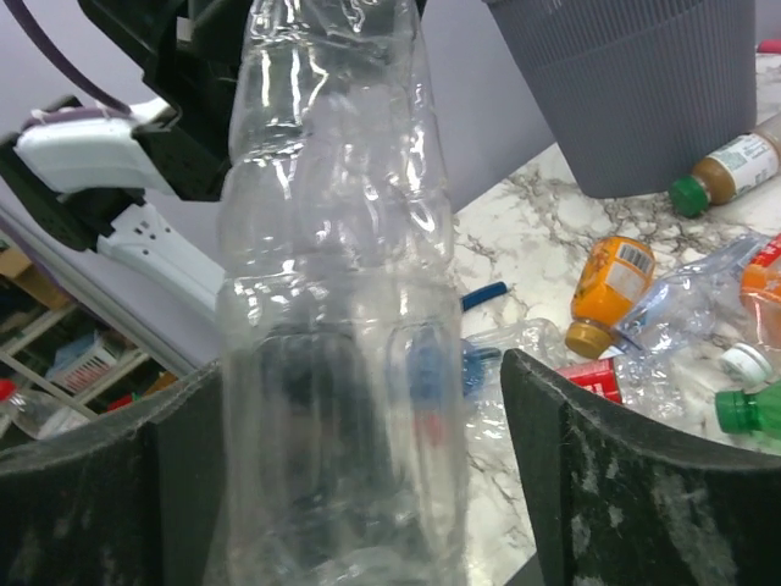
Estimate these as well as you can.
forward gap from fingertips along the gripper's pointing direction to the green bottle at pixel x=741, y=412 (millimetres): 67
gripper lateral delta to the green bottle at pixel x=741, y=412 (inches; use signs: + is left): -9.7
